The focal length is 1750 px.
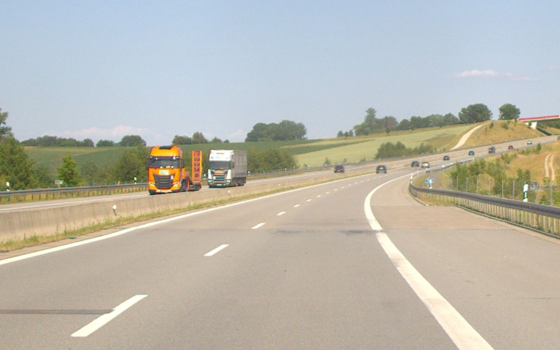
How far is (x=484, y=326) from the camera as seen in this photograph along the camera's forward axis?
17.7 m

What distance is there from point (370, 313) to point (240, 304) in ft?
6.99

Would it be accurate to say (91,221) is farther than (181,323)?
Yes

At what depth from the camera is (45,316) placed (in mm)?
18999

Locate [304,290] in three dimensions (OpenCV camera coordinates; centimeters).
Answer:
(34, 156, 2376)

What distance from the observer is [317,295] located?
889 inches

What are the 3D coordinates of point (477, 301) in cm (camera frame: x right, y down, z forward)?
(242, 154, 2134)

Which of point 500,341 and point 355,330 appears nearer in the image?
point 500,341

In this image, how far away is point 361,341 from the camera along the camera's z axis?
1638cm

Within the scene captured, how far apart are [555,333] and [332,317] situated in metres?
2.93

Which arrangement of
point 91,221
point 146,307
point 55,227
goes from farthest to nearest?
point 91,221 > point 55,227 > point 146,307

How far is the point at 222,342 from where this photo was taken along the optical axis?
1626 centimetres

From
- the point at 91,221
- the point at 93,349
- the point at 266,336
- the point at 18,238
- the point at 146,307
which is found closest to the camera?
the point at 93,349

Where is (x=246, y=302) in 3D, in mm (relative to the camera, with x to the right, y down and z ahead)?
(-412, 1538, 21300)

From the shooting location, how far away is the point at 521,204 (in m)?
62.2

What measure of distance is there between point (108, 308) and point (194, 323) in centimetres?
216

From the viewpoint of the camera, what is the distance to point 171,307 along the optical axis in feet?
66.0

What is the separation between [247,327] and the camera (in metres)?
17.7

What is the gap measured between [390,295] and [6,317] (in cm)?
570

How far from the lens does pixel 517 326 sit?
17.9 meters

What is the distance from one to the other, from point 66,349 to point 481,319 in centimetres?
541

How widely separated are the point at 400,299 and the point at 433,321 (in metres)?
3.60
